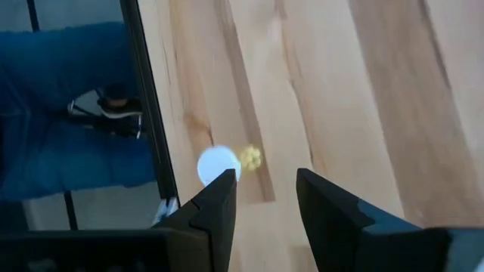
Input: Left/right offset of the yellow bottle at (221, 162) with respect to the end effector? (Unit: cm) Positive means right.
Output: -2.7
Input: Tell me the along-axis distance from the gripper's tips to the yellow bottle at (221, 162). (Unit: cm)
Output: 4.0
